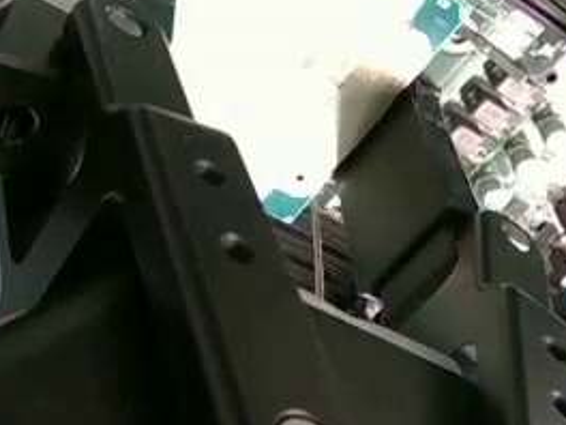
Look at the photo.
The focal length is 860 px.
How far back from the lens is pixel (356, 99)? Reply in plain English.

I'd estimate 6.2 inches.

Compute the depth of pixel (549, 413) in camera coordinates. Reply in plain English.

Its depth is about 3.7 inches.

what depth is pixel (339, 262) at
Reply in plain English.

It's 11.8 inches away.

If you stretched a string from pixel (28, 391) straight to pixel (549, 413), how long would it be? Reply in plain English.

I get 2.2 inches.

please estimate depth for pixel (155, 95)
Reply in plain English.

About 4.2 inches.

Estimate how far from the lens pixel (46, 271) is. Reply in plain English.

I'd say 4.0 inches.

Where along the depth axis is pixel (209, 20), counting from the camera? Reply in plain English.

Around 5.7 inches.

